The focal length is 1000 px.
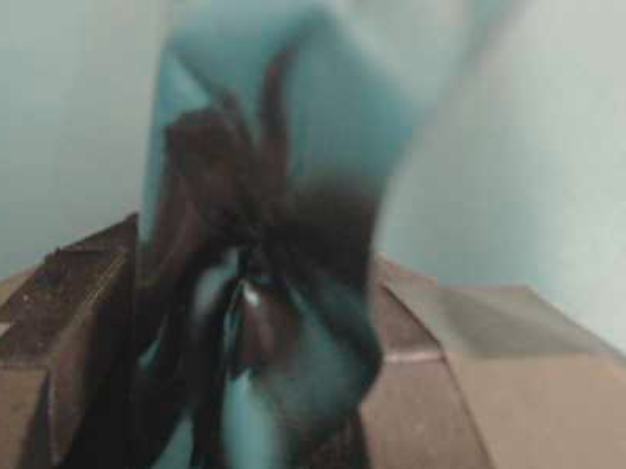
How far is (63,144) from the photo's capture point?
19.0 cm

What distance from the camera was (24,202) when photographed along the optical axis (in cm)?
18.1

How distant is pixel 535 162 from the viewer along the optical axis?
193 mm

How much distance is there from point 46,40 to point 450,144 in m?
0.087

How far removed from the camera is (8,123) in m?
0.192

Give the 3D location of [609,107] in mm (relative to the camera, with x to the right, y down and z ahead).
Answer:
(59, -25, 202)

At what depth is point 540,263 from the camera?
0.179 m

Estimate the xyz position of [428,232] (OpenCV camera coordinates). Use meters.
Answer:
(0.021, 0.000, 0.183)

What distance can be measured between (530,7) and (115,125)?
3.68 inches

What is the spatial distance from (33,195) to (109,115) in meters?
0.024

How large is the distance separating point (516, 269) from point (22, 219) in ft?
0.291

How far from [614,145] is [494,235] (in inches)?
1.33

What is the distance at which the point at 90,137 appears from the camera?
0.191m

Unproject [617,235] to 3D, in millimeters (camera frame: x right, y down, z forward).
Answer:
(55, 0, 184)

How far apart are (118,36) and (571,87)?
9.4 cm

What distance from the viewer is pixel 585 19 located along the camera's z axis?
0.711 feet

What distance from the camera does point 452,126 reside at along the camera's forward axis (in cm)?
19.9

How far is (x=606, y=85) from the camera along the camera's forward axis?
20.5 centimetres
